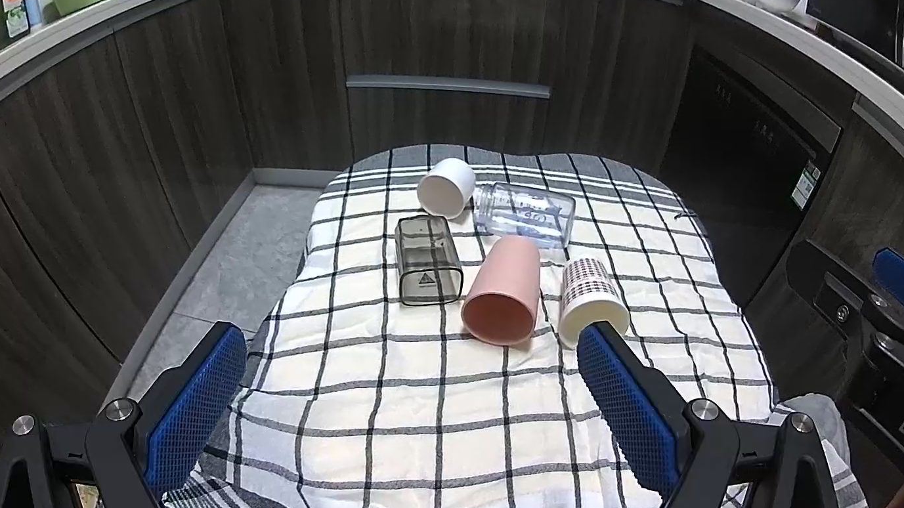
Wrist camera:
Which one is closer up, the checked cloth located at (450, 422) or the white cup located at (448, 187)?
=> checked cloth
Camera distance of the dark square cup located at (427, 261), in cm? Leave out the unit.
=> 47.6
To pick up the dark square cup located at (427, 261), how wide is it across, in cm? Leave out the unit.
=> 7.4
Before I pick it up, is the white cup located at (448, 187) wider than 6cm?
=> yes
